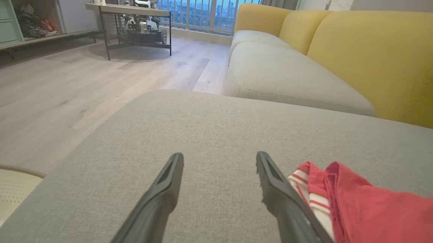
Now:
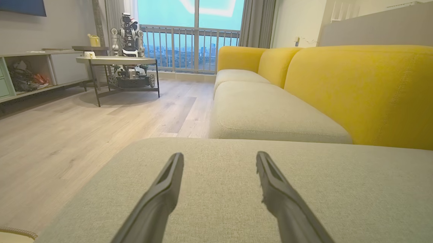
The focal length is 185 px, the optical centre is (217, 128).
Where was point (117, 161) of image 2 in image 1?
[131, 107]
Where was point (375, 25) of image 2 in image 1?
out of view
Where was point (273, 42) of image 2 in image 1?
[300, 4]
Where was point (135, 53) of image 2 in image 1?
[148, 3]
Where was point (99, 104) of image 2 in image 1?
[109, 57]
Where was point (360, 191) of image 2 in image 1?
[393, 163]
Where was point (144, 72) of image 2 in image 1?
[155, 27]
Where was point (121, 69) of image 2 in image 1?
[132, 21]
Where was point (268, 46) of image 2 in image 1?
[294, 7]
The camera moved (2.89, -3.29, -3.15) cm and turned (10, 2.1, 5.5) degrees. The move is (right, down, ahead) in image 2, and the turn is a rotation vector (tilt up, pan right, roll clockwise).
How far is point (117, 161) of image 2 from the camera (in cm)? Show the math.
In image 1: (131, 107)
Lens distortion: small
Corrected for the turn = (131, 107) rotated by (-10, -2.1, -5.5) degrees = (123, 148)
Parallax in y = 148 - 161 = -13 px
Pixels from centre = 148 - 128 = 20 px
Depth = (focal length * move down - pixels from centre * move ahead) / parallax = (185 * (-3.29) - 20 * (-3.15)) / (-13) = (-608.65 - (-63)) / (-13) = -545.65 / (-13) = 42.0 cm
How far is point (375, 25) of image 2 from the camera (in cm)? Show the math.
In image 1: out of view, so can't triangulate
Depth ~ 108.0 cm
